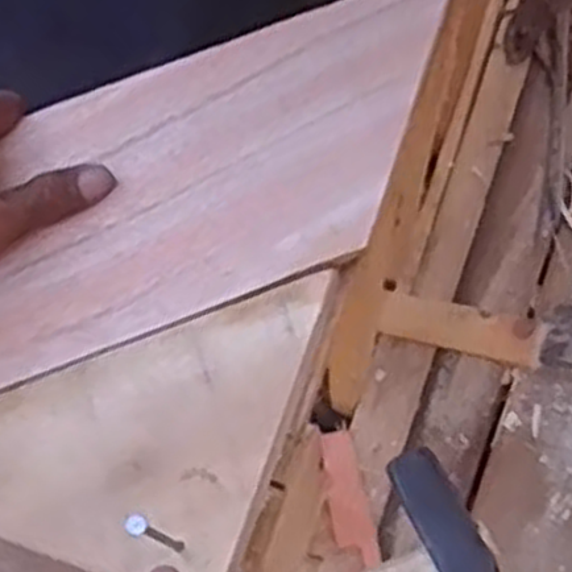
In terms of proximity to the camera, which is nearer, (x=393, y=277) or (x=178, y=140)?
(x=178, y=140)

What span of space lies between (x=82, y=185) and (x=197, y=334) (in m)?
0.09

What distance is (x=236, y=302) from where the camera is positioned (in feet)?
1.55

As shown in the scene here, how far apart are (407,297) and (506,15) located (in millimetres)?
399

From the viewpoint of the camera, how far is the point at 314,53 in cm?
49.6

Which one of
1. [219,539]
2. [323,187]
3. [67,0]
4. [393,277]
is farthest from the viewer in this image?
[393,277]

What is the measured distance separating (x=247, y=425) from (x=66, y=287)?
4.23 inches

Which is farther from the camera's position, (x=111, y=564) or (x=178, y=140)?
(x=178, y=140)

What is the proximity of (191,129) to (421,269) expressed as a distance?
2.614ft

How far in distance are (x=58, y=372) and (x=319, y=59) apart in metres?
0.19

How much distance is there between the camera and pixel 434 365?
121.9 centimetres

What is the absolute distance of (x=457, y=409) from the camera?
121.1cm

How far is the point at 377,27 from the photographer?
49.6 cm

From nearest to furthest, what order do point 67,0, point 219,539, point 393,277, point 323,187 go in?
point 219,539 → point 323,187 → point 67,0 → point 393,277

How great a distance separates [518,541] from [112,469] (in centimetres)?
83.1

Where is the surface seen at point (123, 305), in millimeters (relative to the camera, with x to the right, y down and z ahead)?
(-75, 9, 475)

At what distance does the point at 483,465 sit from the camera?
1196mm

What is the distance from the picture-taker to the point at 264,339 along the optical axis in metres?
0.46

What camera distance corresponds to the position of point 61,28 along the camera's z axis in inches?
28.46

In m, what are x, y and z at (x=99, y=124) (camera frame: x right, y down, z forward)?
(-0.088, -0.076, 0.496)

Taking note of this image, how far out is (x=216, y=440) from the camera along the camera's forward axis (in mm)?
446

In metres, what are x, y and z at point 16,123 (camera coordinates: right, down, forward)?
(-0.128, -0.077, 0.500)

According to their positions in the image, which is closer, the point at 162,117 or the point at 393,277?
the point at 162,117
